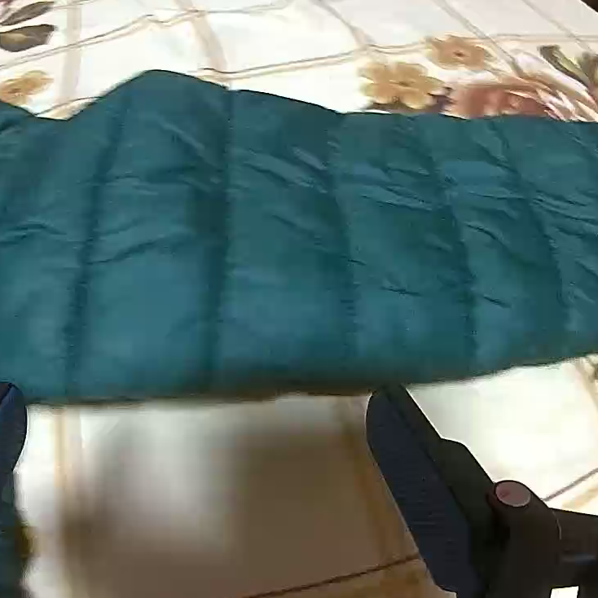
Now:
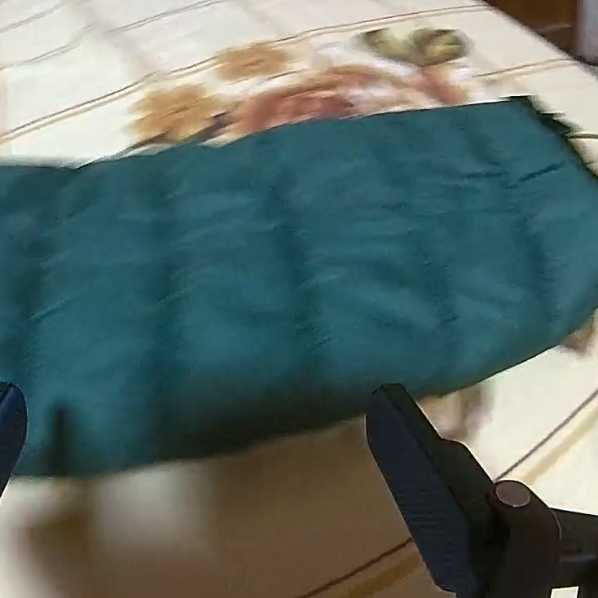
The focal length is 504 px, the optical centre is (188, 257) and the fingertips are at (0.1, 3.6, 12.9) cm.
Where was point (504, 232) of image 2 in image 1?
out of view
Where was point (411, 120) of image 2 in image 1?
out of view
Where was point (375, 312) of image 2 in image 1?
[593, 277]
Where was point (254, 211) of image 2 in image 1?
[498, 182]
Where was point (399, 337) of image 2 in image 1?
out of view
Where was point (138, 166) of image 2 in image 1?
[399, 124]
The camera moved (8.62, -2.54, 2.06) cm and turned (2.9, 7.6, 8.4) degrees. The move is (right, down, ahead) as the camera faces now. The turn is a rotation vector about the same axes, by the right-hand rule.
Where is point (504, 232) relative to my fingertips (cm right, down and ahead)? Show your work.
Same point in image 1: out of view, so can't triangulate
Estimated depth ≈ 17.3 cm
Right of the camera ≈ 12.6 cm
Down from the camera ≈ -1.0 cm
Offset = (right, down, depth) − fingertips = (12.6, -1.0, 17.3) − (0.1, 3.6, 12.9) = (12.5, -4.6, 4.4) cm
If I closed now, would that point be between the fingertips? no
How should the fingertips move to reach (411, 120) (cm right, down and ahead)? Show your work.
Same point in image 1: out of view, so can't triangulate
Estimated depth ≈ 22.0 cm
Right of the camera ≈ 10.8 cm
Down from the camera ≈ -6.6 cm
Offset = (right, down, depth) − fingertips = (10.8, -6.6, 22.0) − (0.1, 3.6, 12.9) = (10.7, -10.2, 9.1) cm
If I closed now, would that point be between the fingertips? no
